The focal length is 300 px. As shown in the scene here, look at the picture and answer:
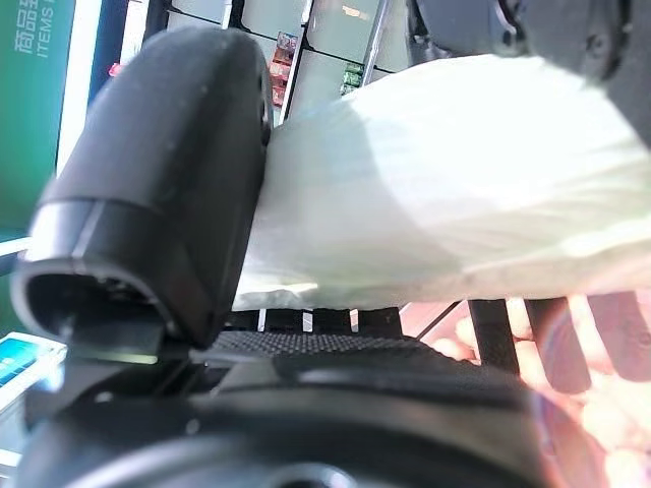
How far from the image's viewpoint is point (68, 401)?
0.046 m

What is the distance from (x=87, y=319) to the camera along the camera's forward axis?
0.161ft

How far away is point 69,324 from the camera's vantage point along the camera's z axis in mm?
48

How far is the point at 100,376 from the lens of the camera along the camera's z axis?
4.7cm

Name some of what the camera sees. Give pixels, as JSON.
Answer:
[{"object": "stalk", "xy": [437, 183]}]

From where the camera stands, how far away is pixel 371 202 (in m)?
0.080

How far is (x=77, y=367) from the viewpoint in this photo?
0.155ft
